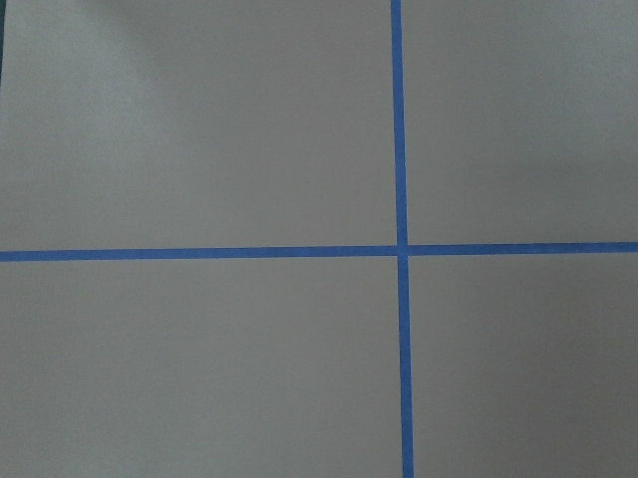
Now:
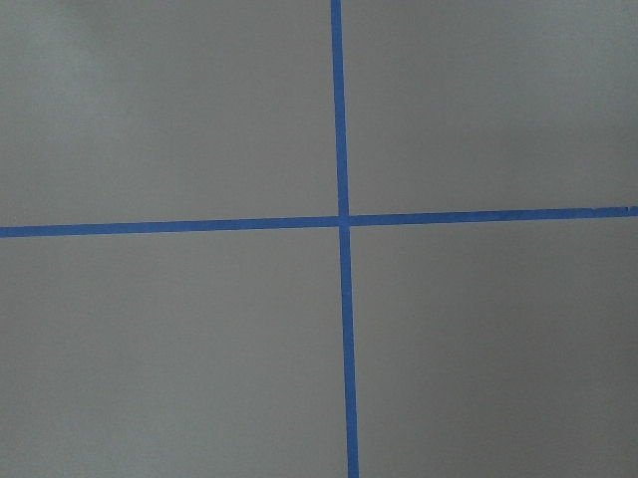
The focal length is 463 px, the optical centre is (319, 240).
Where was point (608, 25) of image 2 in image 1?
out of view
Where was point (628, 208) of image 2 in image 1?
out of view
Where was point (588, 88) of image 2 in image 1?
out of view
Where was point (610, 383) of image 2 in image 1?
out of view
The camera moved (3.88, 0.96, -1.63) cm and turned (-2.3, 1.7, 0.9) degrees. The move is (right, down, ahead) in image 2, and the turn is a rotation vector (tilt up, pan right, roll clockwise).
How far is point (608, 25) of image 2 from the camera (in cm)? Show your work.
Same point in image 1: out of view, so can't triangulate
Depth by eye ≈ 43.6 cm
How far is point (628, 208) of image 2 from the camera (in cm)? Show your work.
Same point in image 1: out of view, so can't triangulate
Depth by eye ≈ 42.8 cm
